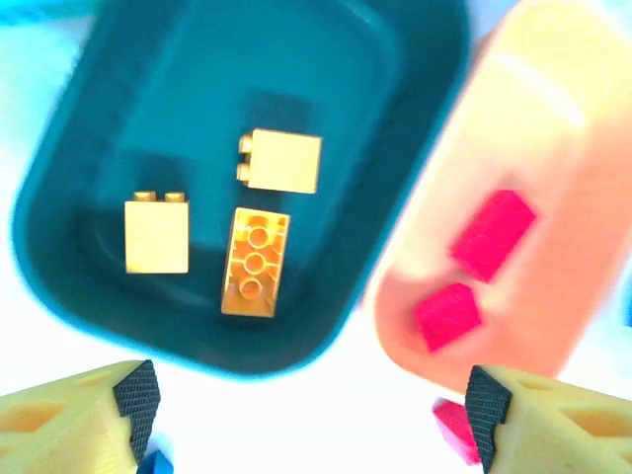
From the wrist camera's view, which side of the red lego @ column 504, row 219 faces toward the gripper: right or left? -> left
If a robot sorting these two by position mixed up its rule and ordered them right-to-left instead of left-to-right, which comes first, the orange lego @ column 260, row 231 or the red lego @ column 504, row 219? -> the red lego
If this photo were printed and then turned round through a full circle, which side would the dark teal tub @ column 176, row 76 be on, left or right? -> left
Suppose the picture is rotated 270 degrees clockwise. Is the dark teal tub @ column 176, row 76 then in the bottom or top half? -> bottom
